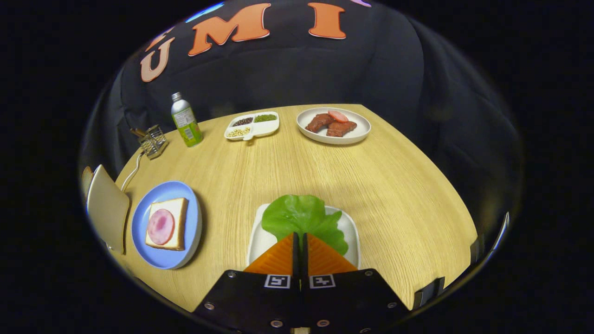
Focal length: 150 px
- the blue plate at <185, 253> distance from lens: 12.2cm
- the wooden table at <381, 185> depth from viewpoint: 24.3cm
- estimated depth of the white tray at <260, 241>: 16.9cm
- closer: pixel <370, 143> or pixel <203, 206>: Pixel <203, 206>
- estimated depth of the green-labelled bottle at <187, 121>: 30.5cm
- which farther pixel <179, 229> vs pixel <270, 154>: Pixel <270, 154>
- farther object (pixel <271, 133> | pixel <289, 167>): Pixel <271, 133>
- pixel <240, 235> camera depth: 17.9cm
